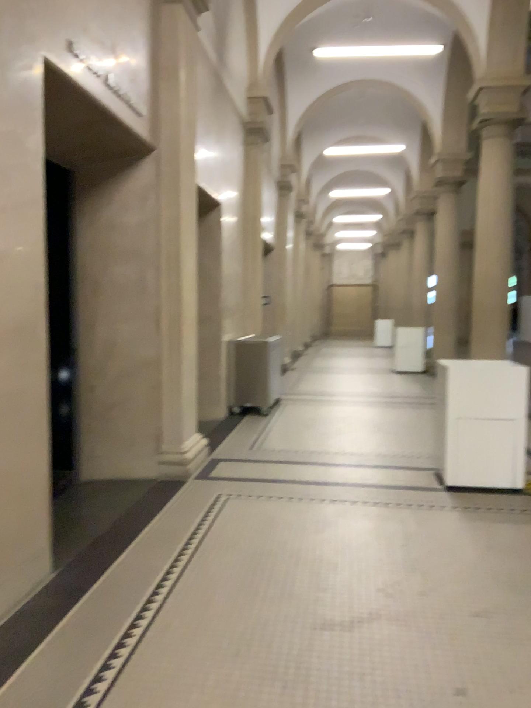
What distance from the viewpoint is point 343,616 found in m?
2.81

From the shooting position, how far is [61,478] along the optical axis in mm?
4797

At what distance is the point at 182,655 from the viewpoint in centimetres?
251

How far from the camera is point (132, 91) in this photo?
14.1 ft

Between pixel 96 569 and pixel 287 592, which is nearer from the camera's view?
pixel 287 592

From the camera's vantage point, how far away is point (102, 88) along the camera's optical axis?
3.76 meters

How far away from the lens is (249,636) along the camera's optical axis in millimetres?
2646

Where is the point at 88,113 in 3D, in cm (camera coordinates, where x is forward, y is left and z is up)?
(382, 114, 153)

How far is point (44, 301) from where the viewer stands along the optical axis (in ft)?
10.3

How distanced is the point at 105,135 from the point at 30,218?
5.10ft

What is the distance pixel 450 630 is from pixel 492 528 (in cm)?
144

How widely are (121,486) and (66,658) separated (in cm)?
242

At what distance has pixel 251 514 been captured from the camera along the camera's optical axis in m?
4.20

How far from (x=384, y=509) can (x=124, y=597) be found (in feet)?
6.84

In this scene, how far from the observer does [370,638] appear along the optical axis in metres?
2.63

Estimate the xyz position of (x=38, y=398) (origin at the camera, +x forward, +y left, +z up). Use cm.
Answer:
(306, 117, -24)

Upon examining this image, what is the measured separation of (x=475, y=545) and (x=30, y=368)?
2.82 meters

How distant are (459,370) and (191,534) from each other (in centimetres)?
230

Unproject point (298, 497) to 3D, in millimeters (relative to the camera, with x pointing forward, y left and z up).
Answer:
(4578, -247, -1123)
